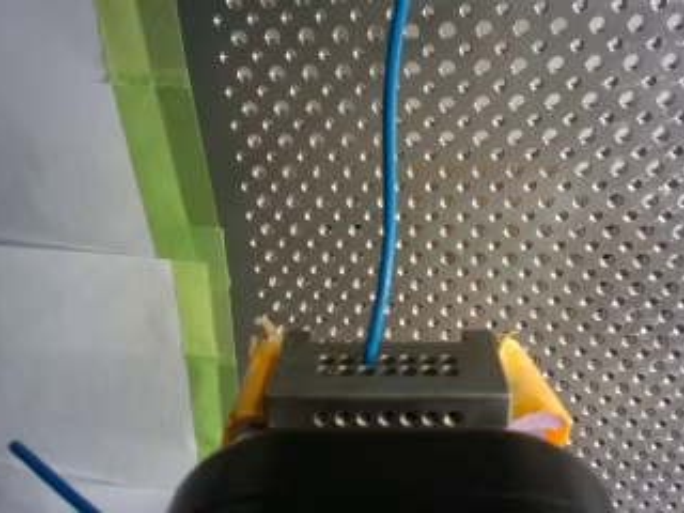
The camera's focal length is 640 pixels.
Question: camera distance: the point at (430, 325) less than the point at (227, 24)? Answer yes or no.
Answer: No.

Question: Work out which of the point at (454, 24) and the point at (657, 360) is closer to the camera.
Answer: The point at (454, 24).

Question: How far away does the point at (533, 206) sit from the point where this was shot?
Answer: 0.393 m.

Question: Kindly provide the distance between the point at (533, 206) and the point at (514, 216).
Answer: 0.013 m.

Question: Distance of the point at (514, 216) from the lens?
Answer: 0.399 m.

